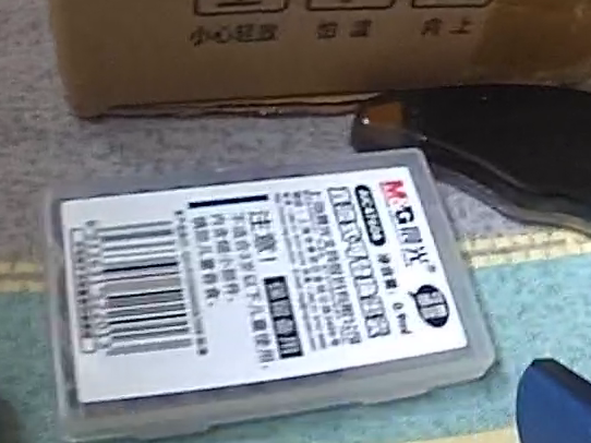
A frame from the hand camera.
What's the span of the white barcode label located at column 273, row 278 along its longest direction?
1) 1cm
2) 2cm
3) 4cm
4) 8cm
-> 4
